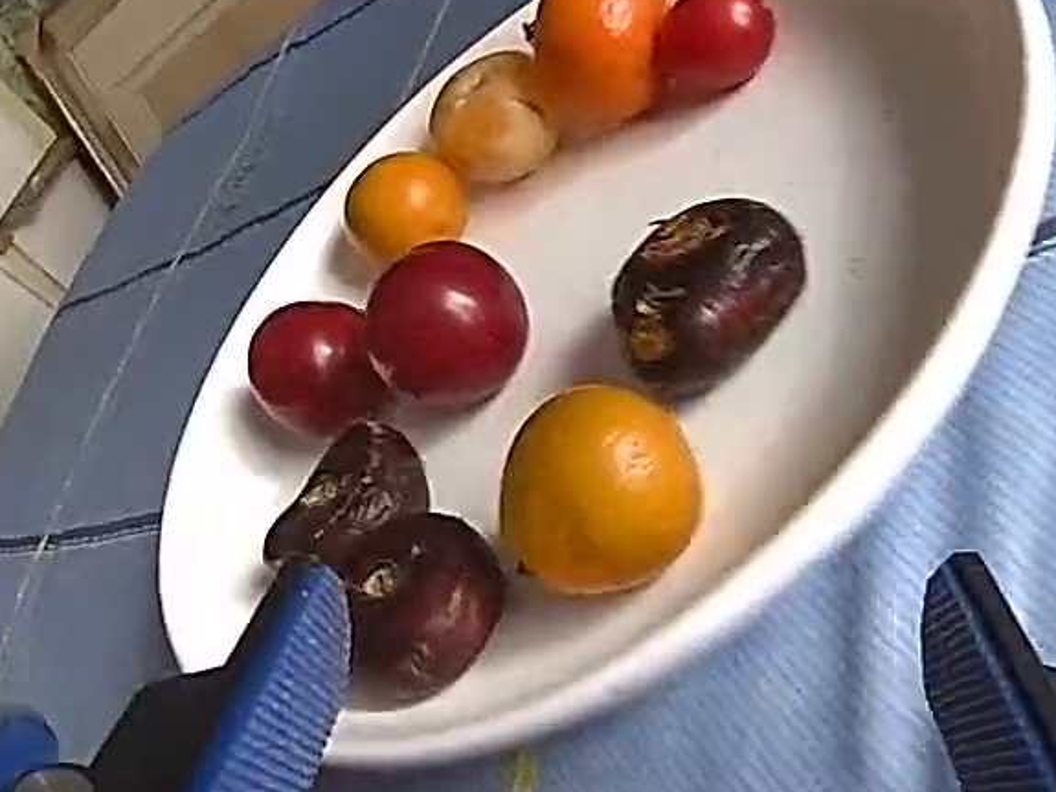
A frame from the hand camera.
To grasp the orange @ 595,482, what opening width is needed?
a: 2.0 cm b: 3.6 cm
b
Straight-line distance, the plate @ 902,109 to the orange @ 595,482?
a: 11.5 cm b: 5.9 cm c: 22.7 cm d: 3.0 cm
a
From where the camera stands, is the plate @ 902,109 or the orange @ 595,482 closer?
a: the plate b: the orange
b
